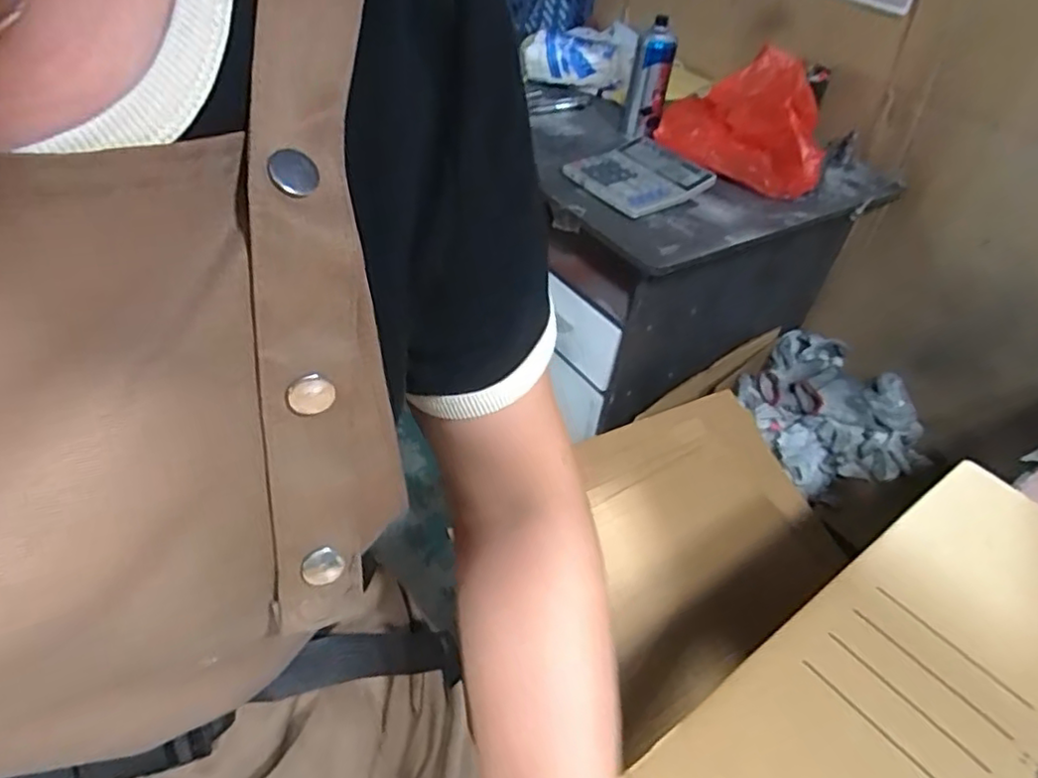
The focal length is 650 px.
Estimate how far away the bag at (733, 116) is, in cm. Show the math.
Edge pixels: (659, 122), (817, 122)
Physical size ~ 25.6 cm
Apparent size = 817 - 659 = 158 px
Distance = focal length * physical size / apparent size = 650 * 25.6 / 158 = 105.3 cm
